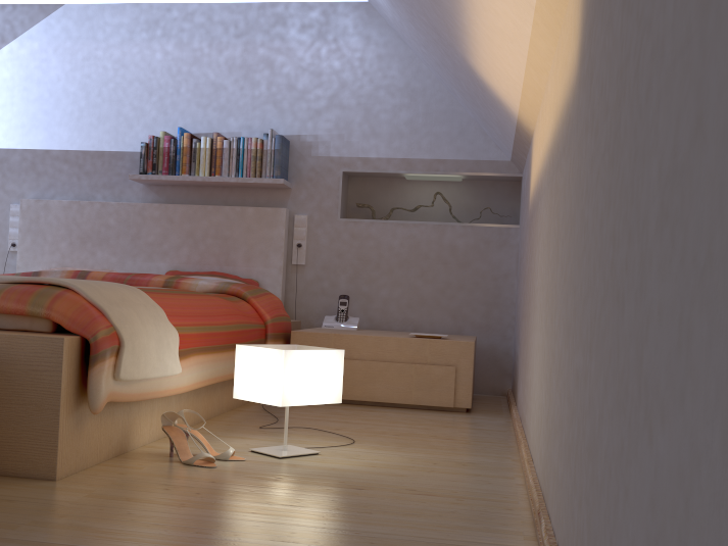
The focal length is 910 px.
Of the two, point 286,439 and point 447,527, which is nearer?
point 447,527

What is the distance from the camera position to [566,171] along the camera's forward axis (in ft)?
6.60

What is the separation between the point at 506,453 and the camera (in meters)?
3.06

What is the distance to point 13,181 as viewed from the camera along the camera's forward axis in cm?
550

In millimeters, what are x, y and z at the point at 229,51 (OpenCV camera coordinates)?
(-796, -1307, 5340)

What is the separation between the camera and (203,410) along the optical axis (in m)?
3.38

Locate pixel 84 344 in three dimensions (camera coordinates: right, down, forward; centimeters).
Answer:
(-73, 19, 234)

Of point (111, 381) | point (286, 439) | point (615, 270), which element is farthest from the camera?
point (286, 439)

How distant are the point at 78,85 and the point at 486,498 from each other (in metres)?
4.13

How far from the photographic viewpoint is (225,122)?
533 centimetres

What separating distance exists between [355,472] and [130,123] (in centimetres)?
348

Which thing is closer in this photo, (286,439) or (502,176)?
(286,439)

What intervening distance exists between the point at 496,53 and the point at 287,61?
2.20 m

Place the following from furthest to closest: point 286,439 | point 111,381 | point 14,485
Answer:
point 286,439
point 111,381
point 14,485

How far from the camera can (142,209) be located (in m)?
5.27

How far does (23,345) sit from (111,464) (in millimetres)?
442

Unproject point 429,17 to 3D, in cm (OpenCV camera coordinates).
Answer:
(28, -111, 397)

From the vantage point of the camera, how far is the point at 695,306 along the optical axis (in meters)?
0.70

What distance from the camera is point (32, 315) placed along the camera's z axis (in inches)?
91.9

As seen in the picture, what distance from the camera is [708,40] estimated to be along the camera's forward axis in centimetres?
71

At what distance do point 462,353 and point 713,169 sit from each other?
3531 millimetres

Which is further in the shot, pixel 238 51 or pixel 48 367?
pixel 238 51

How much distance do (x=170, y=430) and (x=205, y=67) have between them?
10.6 ft
